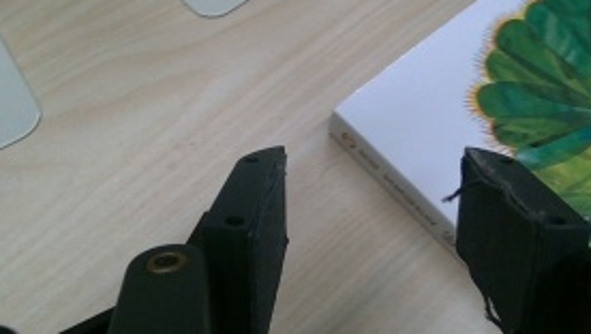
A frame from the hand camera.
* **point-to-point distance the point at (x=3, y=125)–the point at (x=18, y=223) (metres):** 0.038
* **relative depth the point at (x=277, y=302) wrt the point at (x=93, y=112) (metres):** -0.028
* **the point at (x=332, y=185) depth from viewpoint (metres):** 0.158
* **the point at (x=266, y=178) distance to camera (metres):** 0.089
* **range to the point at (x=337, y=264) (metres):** 0.146
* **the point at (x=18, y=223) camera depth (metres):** 0.151
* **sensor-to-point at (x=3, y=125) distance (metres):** 0.166
